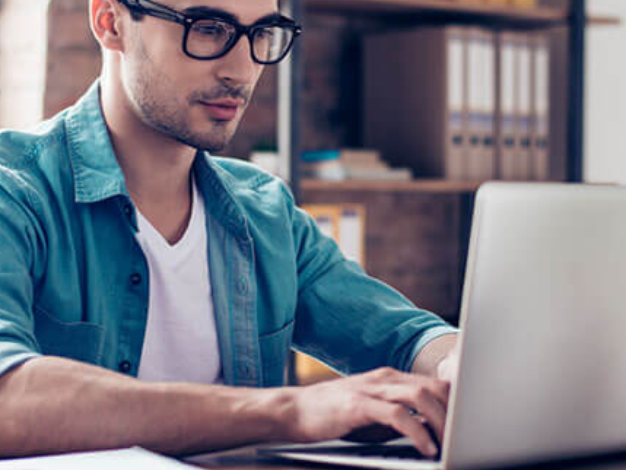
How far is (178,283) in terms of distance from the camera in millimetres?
1478

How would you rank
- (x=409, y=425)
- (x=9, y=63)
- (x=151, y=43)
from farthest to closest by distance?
(x=9, y=63) > (x=151, y=43) > (x=409, y=425)

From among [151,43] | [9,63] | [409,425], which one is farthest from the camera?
[9,63]

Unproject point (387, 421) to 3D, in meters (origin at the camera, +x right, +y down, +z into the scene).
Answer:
(0.06, 0.16, 0.99)

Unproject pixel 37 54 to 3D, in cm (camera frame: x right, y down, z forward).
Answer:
(-66, -43, 272)

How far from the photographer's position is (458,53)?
311 centimetres

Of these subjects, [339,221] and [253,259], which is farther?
[339,221]

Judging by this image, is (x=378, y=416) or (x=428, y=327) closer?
(x=378, y=416)

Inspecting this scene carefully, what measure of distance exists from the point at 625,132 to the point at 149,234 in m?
2.67

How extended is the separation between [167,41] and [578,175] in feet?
6.92

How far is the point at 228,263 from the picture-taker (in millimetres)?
1518

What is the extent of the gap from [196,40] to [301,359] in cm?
160

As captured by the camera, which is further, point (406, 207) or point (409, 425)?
point (406, 207)

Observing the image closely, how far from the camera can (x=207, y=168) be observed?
1.56 metres

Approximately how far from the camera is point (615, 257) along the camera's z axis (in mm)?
1001

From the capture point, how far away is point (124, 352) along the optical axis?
140 centimetres

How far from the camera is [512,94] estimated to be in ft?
10.6

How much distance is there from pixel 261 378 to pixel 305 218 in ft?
0.94

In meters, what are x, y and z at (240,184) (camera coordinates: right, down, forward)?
(-0.10, -0.07, 1.64)

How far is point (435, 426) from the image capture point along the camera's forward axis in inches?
39.1

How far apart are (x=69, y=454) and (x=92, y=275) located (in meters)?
0.41

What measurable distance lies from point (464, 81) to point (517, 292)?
2.26m

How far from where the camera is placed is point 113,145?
4.95ft
